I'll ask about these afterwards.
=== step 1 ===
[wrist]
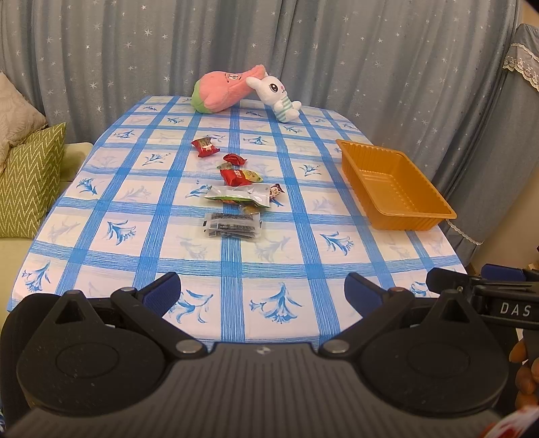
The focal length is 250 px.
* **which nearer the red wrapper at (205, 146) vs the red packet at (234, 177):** the red packet
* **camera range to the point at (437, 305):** 2.7 inches
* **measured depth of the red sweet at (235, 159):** 20.5 inches
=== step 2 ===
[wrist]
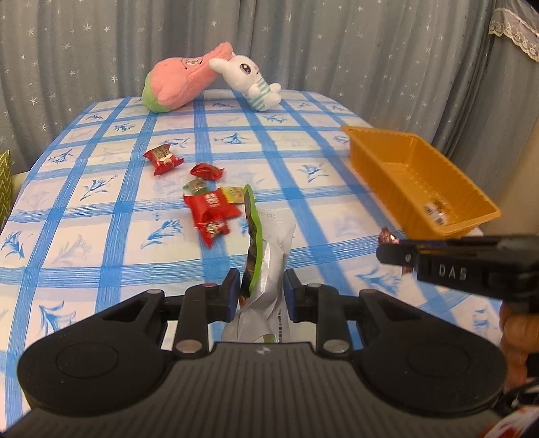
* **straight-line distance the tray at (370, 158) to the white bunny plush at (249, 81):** 13.3 inches
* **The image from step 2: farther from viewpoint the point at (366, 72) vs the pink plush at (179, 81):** the point at (366, 72)
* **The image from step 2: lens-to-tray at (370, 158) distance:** 13.6 inches
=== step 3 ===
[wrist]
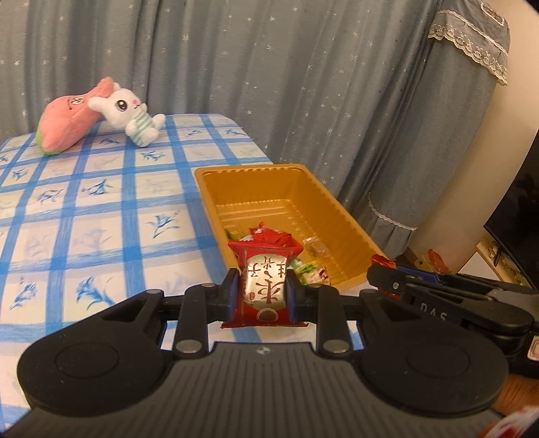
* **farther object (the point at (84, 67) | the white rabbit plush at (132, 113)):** the point at (84, 67)
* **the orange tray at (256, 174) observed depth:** 17.5 inches
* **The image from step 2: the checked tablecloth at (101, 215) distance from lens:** 11.2 inches
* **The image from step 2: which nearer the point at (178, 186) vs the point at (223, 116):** the point at (178, 186)
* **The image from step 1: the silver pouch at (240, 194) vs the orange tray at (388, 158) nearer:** the silver pouch
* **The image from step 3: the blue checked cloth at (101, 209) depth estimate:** 14.4 inches
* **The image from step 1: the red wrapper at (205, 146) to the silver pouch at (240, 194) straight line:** 7.0 inches
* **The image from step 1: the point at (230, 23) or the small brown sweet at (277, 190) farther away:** the point at (230, 23)
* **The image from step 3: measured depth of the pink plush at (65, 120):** 16.1 inches
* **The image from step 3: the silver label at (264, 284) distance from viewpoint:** 5.2 inches
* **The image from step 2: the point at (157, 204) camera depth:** 12.3 inches
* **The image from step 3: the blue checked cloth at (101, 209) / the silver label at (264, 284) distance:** 14.3 inches
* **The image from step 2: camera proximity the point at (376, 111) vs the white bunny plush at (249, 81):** the white bunny plush at (249, 81)
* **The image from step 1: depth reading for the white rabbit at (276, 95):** 27.0 inches
